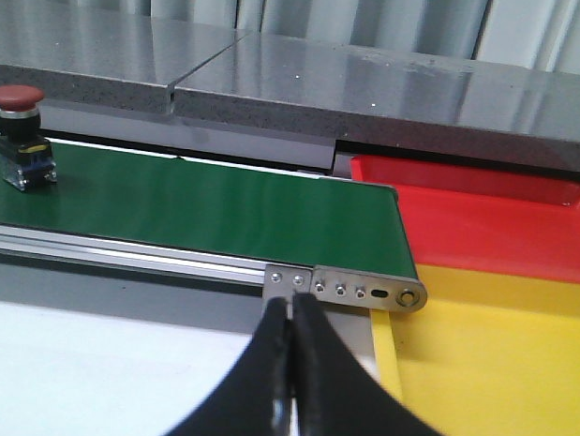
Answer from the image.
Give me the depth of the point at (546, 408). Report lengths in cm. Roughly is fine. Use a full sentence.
The picture puts the point at (546, 408) at a depth of 32 centimeters.
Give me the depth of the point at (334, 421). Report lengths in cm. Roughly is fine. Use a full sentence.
The picture puts the point at (334, 421) at a depth of 6 centimeters.
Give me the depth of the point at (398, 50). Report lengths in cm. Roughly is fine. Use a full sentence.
The picture puts the point at (398, 50) at a depth of 121 centimeters.
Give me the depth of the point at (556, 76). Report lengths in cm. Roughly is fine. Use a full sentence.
The picture puts the point at (556, 76) at a depth of 107 centimeters.
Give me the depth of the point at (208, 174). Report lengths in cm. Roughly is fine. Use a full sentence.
The picture puts the point at (208, 174) at a depth of 43 centimeters.
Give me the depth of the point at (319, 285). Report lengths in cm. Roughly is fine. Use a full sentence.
The picture puts the point at (319, 285) at a depth of 32 centimeters.
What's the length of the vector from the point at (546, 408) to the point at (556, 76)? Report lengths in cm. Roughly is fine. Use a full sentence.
The estimated distance from the point at (556, 76) to the point at (546, 408) is 97 centimeters.
